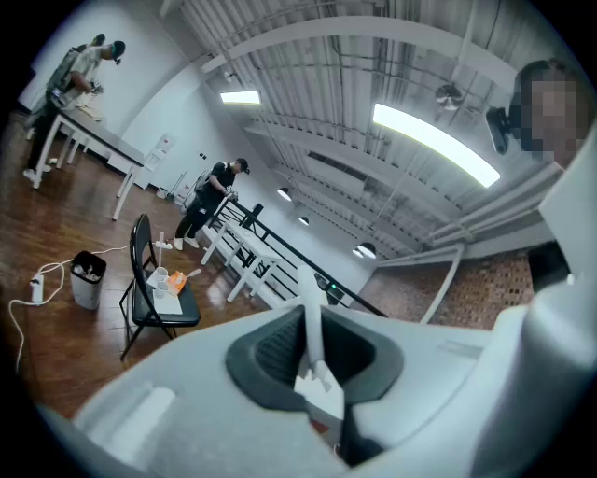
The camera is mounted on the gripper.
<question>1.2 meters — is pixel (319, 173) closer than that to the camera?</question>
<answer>no</answer>
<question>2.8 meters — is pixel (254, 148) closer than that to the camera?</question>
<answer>no</answer>
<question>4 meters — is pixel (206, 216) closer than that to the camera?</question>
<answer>yes</answer>
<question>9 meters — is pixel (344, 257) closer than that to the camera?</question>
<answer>yes</answer>
